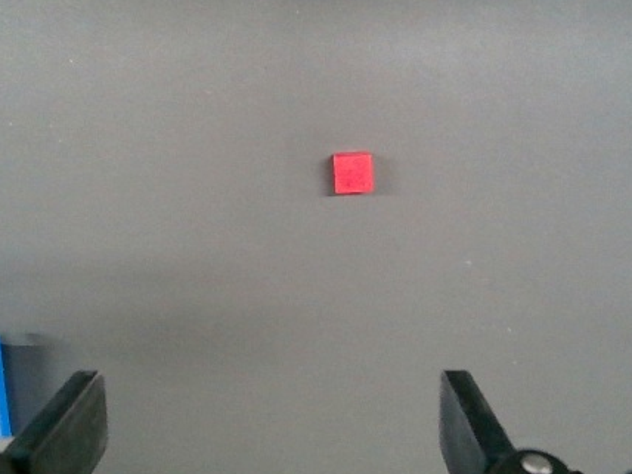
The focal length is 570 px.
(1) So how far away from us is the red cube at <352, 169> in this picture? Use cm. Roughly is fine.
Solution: I'd say 56cm.
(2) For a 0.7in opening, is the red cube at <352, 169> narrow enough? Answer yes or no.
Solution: No.
